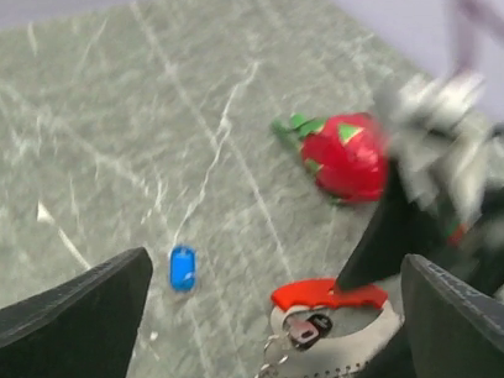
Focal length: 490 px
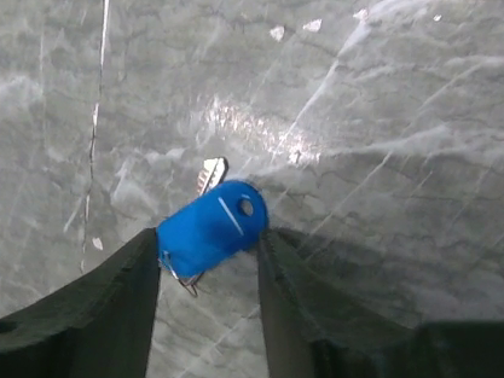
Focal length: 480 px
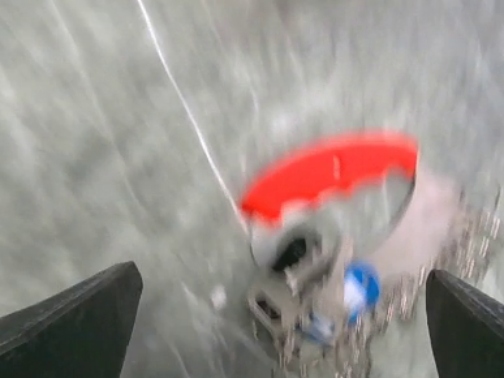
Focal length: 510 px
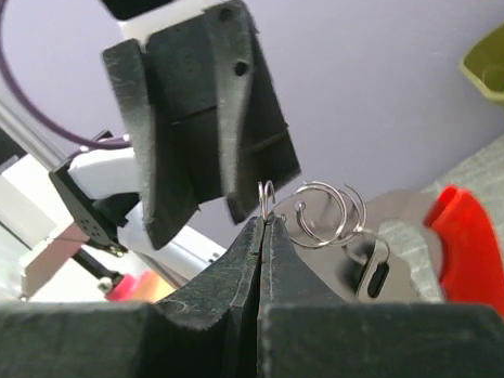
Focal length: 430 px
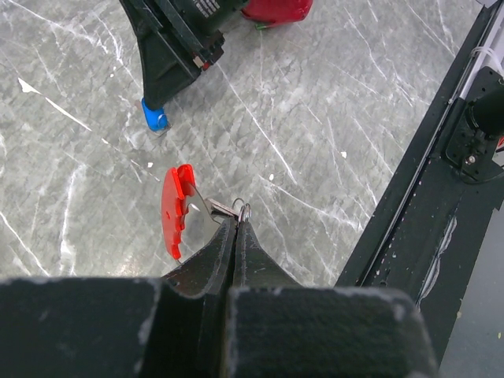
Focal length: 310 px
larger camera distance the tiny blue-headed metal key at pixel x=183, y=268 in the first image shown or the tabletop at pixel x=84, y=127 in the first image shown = tabletop
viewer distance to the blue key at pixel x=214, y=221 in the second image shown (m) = 0.152
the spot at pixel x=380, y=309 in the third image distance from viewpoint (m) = 0.250
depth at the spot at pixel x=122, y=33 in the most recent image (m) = 0.384
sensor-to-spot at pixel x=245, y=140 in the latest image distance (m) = 0.383
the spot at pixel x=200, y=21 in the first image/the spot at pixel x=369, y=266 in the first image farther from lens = spot at pixel x=200, y=21 in the first image
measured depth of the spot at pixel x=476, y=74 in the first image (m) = 0.760
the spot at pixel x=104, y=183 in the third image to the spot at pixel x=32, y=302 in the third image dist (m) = 0.058
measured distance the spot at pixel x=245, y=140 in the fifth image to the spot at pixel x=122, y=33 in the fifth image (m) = 0.206
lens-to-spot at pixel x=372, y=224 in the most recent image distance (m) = 0.393
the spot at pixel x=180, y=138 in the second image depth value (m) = 0.161
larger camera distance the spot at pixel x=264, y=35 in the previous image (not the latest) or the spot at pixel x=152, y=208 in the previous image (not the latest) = spot at pixel x=264, y=35 in the previous image (not the latest)
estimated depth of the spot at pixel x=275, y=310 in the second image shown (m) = 0.100
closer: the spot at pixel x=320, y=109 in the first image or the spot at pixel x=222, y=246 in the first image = spot at pixel x=222, y=246 in the first image
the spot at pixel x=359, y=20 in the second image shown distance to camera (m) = 0.119
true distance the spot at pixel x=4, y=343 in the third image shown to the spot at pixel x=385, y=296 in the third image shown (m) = 0.199
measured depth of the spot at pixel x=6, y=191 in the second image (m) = 0.232
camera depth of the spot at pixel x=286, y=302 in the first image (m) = 0.441
